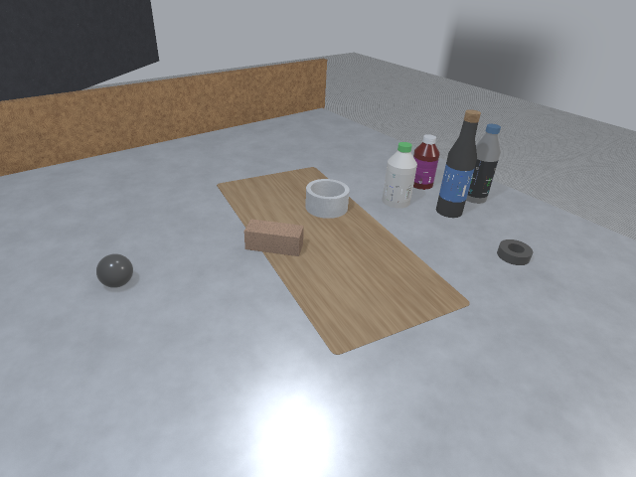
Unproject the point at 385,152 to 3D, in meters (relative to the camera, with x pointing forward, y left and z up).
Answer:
(1.292, -0.196, 0.251)

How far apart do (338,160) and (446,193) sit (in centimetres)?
36.2

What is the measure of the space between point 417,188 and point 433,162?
0.076m

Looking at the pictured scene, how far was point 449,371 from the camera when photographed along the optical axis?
635 millimetres

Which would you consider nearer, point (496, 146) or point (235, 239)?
point (235, 239)

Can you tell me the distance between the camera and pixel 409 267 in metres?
0.833

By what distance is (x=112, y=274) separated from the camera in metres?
0.716

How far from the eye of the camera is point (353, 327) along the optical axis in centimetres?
69.7

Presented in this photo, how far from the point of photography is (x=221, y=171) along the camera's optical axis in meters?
1.139

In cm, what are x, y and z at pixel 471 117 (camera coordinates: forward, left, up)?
(88.5, -30.7, 24.1)

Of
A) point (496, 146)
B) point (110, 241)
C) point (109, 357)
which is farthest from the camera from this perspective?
point (496, 146)

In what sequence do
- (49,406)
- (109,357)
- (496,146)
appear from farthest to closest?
1. (496,146)
2. (109,357)
3. (49,406)

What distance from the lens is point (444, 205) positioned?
0.988 m

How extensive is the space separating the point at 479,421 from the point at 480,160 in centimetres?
62.0

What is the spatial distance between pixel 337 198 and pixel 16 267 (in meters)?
0.612

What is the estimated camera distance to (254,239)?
0.840 meters

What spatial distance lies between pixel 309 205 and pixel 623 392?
63.7cm

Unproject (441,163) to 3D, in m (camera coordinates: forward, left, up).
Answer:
(1.245, -0.348, 0.211)

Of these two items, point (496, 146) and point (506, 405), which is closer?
point (506, 405)

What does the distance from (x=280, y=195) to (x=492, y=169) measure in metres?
0.491

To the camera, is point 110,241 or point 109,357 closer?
point 109,357

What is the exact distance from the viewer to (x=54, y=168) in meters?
1.109

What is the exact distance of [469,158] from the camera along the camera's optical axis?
919 millimetres
